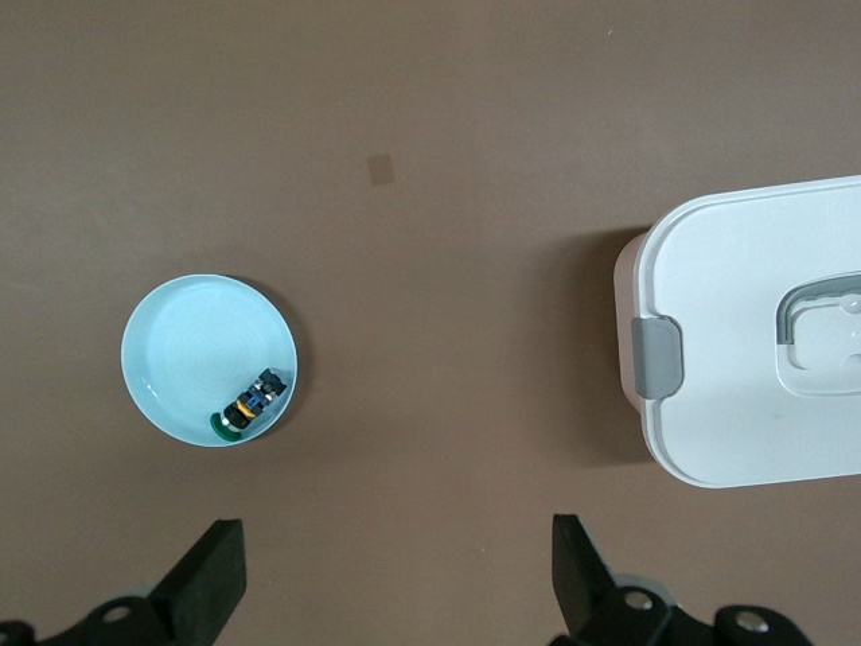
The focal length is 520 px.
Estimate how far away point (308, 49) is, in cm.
51.8
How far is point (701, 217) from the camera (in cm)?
39.2
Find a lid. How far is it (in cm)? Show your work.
Location: (745, 330)
Opposite edges: (746, 191), (746, 483)
Span in the image = 483 - 191 = 292 px
Actual span ≈ 23.2 cm
Depth = focal length × actual span / span in the image = 520 × 23.2 / 292 = 41.3 cm
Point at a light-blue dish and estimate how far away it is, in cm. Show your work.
Location: (205, 333)
Opposite edges: (121, 360), (296, 360)
Span in the image = 296 - 121 = 175 px
Actual span ≈ 18.4 cm
Depth = focal length × actual span / span in the image = 520 × 18.4 / 175 = 54.7 cm
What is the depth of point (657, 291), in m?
0.399
